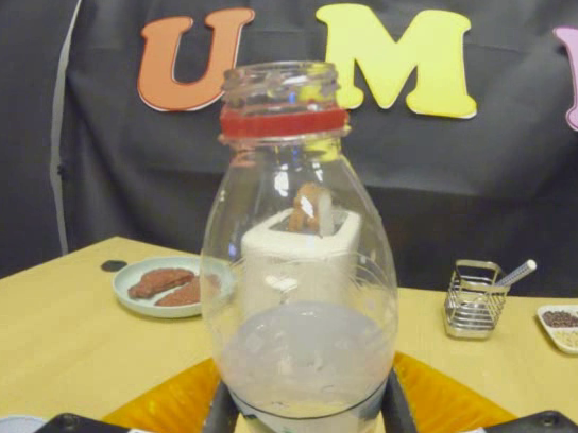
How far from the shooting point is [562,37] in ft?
1.584

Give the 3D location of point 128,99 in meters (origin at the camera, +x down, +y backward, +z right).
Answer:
(-0.369, -0.838, -0.446)

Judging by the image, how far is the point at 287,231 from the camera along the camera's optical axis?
3.44 inches

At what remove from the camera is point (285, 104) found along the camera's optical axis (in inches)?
3.29

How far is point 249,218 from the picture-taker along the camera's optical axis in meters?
0.090

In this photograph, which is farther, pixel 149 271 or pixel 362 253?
pixel 149 271

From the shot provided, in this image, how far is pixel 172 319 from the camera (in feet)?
1.523

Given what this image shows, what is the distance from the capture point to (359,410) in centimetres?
10.0

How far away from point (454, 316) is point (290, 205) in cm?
43.0

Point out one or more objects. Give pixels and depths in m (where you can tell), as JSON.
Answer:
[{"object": "light wooden table", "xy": [43, 344], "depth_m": 0.364}, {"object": "wire basket", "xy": [475, 300]}, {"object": "orange coaster", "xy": [170, 408], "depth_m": 0.096}]

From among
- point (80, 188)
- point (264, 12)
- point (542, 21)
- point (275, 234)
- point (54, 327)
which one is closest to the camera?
point (275, 234)

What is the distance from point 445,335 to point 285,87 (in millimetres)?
463

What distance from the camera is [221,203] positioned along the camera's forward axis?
9.7 centimetres

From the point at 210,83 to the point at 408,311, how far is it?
70.6 centimetres

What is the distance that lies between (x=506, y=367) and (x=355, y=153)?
0.513 meters

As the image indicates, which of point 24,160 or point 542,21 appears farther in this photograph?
point 24,160

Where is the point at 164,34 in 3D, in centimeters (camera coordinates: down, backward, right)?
(-57.2, -79.2, -35.0)

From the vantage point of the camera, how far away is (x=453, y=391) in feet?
0.323
